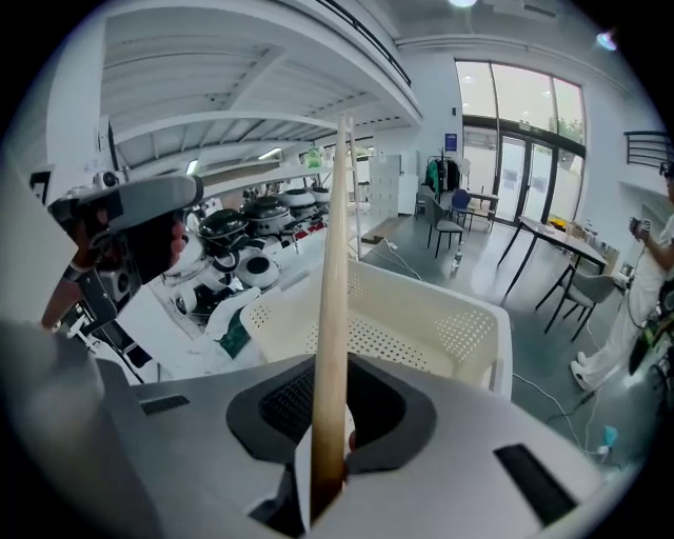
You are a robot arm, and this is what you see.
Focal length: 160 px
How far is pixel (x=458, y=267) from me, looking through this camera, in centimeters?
185.6 centimeters
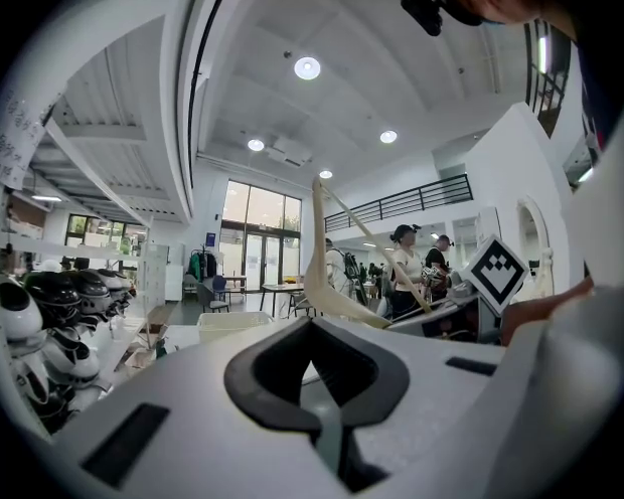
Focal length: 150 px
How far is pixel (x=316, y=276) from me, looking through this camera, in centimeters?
25.6 centimeters
